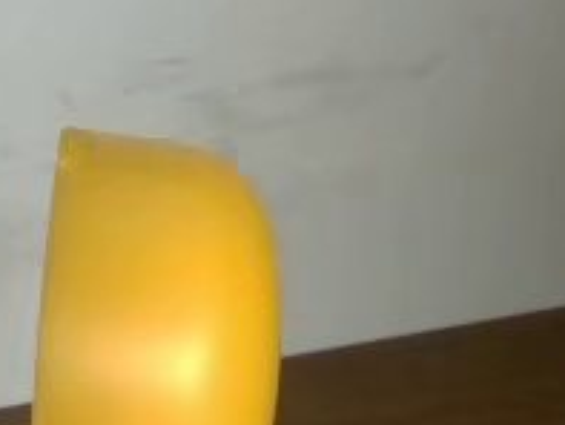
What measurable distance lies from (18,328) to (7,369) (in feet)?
0.113

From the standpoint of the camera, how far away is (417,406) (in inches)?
20.87

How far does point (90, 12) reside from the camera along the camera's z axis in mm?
378

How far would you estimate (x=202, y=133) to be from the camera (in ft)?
1.423

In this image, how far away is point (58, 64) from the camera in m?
0.390

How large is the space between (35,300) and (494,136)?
0.236m

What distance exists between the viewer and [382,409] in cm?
52.9

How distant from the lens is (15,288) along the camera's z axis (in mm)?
466

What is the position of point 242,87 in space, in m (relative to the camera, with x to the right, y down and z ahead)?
(-0.019, -0.054, 0.422)

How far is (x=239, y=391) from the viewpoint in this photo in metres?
0.099

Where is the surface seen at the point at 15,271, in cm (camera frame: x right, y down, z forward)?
(-13.4, 2.9, 45.9)

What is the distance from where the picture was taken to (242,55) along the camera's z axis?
41.1 cm

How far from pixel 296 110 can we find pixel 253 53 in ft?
0.129

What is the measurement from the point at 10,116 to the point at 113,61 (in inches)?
2.01

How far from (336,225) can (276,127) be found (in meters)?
0.074

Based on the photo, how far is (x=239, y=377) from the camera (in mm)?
99

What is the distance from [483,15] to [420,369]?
8.12 inches

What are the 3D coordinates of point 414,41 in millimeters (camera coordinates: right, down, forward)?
(52, -71, 430)
